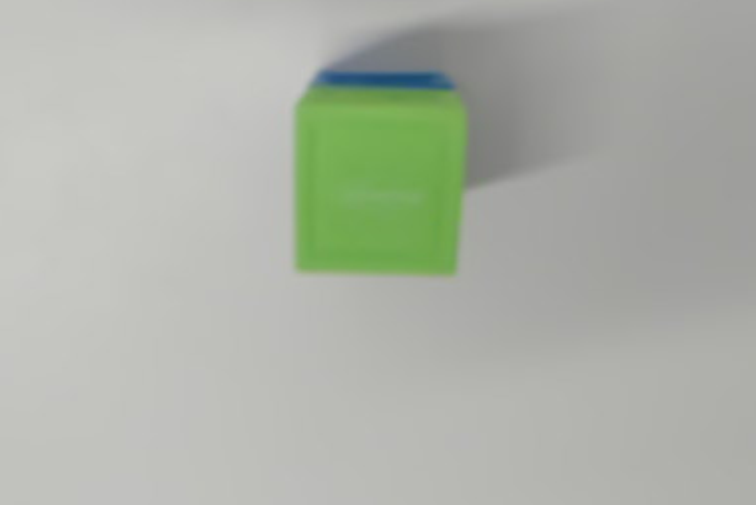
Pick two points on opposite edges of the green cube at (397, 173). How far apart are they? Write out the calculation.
True size ~ 5.3 cm
Edges: (296, 173), (463, 173)
Size in the image = 463 - 296 = 167 px
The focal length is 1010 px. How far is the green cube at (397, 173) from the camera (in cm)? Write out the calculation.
Distance from the camera = focal length * true size / size in the image = 1010 * 5.3 / 167 = 32.1 cm
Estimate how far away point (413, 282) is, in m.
0.441
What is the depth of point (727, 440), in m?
0.461
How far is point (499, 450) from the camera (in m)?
0.464
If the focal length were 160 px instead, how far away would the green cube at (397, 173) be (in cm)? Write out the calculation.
Distance from the camera = focal length * true size / size in the image = 160 * 5.3 / 167 = 5.1 cm
